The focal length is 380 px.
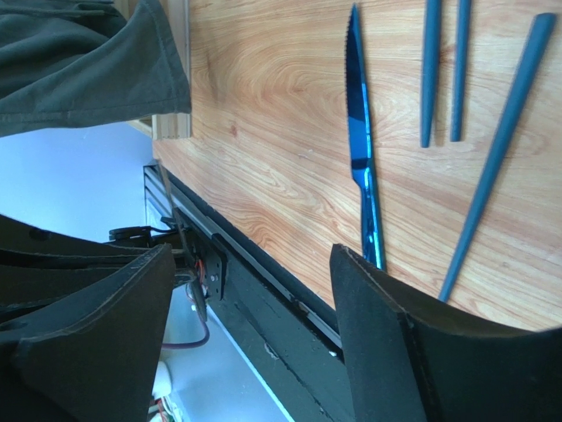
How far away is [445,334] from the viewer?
0.213ft

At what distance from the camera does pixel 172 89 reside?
1.352ft

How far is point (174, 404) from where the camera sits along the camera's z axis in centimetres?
88.2

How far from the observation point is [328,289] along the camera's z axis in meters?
0.329

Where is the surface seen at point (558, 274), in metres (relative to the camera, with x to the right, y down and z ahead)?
(0.128, 0.029, 0.184)

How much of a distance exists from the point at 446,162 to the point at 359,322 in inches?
5.71

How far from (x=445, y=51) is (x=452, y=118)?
0.121 feet

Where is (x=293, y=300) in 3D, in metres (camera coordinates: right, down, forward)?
(0.012, 0.093, 0.394)

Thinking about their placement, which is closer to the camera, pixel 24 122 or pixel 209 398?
pixel 24 122

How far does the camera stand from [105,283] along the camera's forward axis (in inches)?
3.95

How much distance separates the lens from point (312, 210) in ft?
1.089

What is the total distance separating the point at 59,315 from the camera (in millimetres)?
77

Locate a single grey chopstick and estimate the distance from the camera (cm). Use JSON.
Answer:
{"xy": [497, 149], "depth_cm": 19.3}

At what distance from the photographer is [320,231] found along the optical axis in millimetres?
327

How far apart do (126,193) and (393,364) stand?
2.611ft

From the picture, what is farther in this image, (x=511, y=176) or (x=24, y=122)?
(x=24, y=122)

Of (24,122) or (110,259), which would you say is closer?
(110,259)

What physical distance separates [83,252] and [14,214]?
2.158ft
